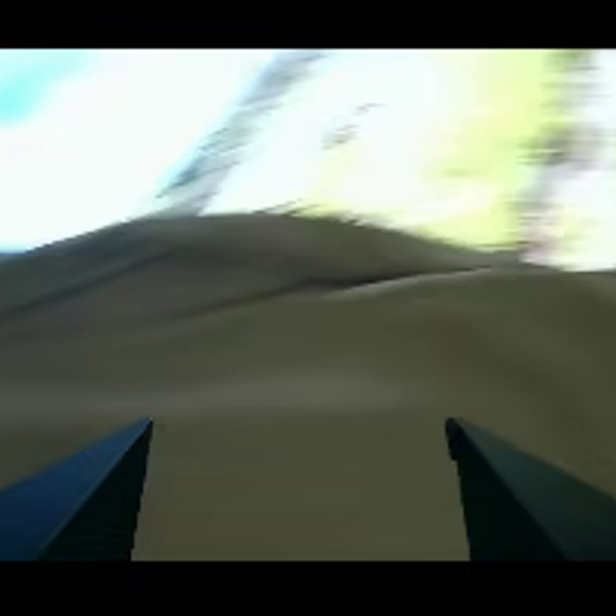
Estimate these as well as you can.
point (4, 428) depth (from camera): 14.8 in
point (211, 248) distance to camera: 16.9 in
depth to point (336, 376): 16.4 in
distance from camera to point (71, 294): 16.5 in
